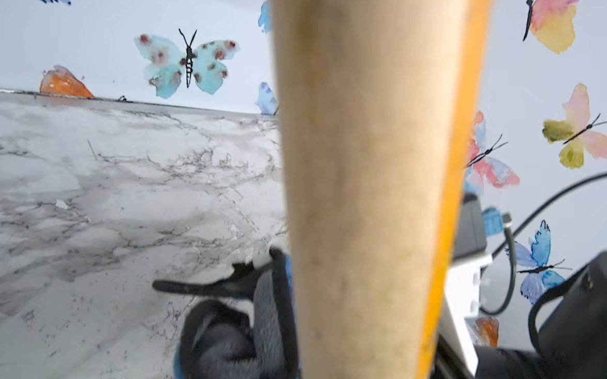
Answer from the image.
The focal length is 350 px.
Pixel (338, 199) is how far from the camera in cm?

3.9

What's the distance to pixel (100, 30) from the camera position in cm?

48.7

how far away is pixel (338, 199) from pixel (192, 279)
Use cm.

39.7

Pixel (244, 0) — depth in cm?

54.9

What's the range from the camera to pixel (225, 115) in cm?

63.6

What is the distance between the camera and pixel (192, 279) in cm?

40.3

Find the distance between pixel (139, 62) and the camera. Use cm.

53.6

